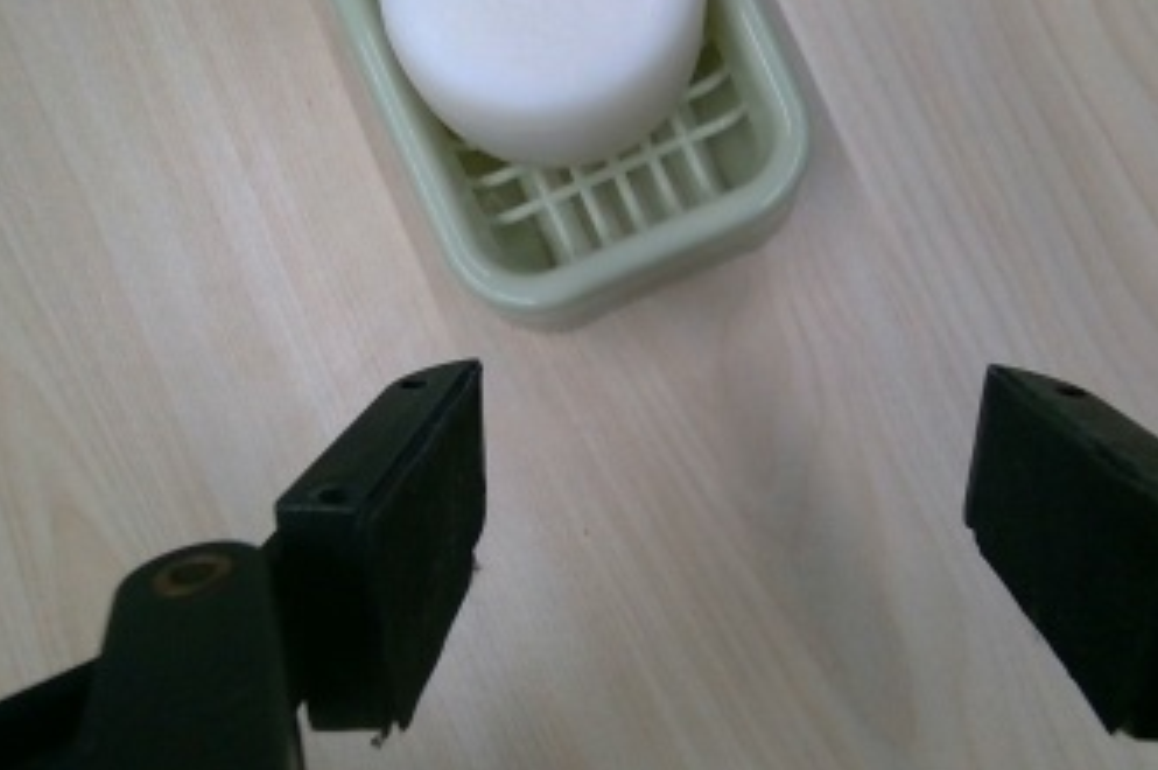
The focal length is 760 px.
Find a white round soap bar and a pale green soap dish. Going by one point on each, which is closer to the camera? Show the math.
White round soap bar: at (537, 26), depth ~ 14.3 cm
Pale green soap dish: at (613, 257), depth ~ 16.4 cm
Comparison: 14.3 < 16.4
Closer: white round soap bar
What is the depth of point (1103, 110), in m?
0.196
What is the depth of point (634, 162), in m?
0.178
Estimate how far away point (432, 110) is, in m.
0.163
